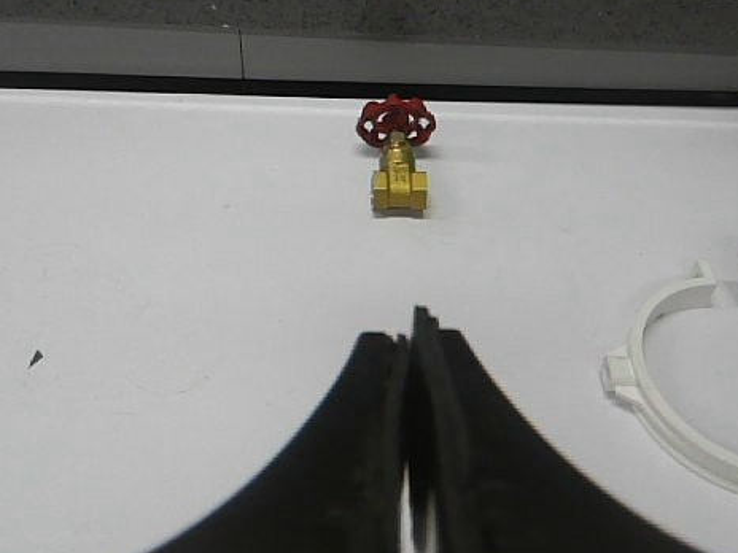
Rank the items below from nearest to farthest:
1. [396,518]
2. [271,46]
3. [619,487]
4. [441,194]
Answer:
[396,518] < [619,487] < [441,194] < [271,46]

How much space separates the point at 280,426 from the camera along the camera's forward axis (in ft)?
1.271

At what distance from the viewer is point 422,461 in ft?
0.353

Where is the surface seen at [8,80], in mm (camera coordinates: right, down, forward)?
(-258, -141, 565)

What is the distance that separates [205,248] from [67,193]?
10.0 centimetres

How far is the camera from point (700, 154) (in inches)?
21.30

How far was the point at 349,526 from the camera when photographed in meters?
0.071

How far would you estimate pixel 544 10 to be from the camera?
51.1 centimetres

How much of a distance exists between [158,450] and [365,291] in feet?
0.450

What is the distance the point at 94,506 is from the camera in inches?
14.13

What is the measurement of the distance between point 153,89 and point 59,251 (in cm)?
16.4

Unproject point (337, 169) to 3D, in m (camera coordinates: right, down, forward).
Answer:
(-0.021, -0.071, 0.516)

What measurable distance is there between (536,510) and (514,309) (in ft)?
1.231

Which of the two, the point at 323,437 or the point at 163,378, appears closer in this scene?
the point at 323,437

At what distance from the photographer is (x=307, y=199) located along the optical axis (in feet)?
1.628

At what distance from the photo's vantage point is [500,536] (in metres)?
0.068

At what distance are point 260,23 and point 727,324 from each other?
351 mm

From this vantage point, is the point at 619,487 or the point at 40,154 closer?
the point at 619,487

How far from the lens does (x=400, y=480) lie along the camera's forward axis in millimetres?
94

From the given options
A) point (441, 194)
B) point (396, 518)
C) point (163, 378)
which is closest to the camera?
point (396, 518)

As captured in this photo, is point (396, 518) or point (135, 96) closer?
point (396, 518)

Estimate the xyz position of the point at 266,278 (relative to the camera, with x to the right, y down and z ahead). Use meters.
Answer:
(-0.058, 0.001, 0.449)

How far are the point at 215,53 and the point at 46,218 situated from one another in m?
0.168
